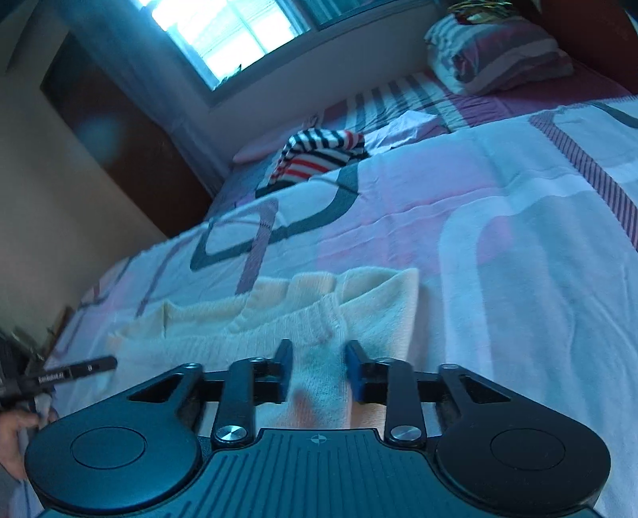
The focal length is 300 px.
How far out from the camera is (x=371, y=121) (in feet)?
3.631

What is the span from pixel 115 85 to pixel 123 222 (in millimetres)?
1247

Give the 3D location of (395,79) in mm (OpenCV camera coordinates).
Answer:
(428, -1111, 1382)

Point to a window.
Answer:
[223, 36]

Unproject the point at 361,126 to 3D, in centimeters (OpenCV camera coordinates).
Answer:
(17.1, -61.6, 111.7)

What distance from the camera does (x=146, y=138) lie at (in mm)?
1781

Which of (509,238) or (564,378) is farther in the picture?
(509,238)

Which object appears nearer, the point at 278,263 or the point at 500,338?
the point at 500,338

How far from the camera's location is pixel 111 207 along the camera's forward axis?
2150 millimetres

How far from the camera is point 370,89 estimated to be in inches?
56.21

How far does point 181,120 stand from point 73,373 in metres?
1.913

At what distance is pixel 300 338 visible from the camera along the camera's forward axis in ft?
0.575

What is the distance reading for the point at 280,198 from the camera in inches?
14.37

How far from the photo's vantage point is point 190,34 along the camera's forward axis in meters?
1.386

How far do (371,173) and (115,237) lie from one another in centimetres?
264.3

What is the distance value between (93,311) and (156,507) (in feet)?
2.261

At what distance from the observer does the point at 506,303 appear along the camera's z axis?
141 mm

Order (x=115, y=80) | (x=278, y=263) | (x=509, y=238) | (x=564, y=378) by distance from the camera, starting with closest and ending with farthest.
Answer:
(x=564, y=378)
(x=509, y=238)
(x=278, y=263)
(x=115, y=80)
